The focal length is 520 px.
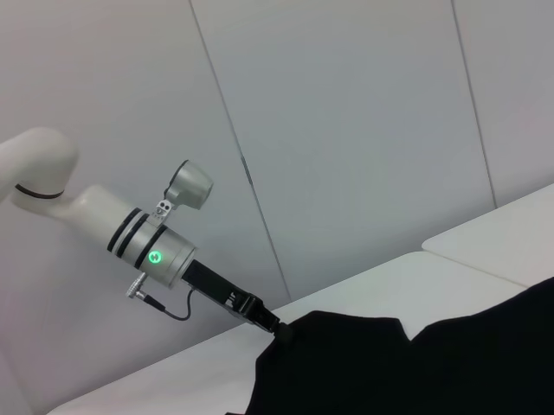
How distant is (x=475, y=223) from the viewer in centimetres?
85.5

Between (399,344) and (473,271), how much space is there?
0.191 m

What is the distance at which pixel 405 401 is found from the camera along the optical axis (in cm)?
47.9

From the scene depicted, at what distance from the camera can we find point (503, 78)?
2.882ft

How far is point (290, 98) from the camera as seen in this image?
0.789 metres

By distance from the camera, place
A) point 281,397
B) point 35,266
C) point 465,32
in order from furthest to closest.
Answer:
point 465,32
point 35,266
point 281,397

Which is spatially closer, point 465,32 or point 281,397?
point 281,397

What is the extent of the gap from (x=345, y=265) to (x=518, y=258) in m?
0.270

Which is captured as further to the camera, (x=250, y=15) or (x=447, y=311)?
(x=250, y=15)

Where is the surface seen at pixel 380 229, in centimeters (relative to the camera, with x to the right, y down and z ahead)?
(16.3, 3.4, 87.2)

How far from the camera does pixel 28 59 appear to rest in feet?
2.244

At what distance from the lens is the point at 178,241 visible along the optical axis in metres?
0.544

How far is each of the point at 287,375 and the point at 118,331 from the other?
0.311 m

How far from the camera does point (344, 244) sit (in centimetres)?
85.9

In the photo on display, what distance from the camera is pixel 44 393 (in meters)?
0.748

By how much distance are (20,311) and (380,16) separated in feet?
2.196

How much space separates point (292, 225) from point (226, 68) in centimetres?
25.8

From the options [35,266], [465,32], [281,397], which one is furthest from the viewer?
[465,32]

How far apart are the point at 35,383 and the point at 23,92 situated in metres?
0.400

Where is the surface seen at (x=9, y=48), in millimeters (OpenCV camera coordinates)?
(-348, -205, 676)

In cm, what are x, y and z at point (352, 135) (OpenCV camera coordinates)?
(11.1, -11.6, 82.8)

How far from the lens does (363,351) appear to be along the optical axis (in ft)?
1.886

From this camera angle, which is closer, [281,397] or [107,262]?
[281,397]
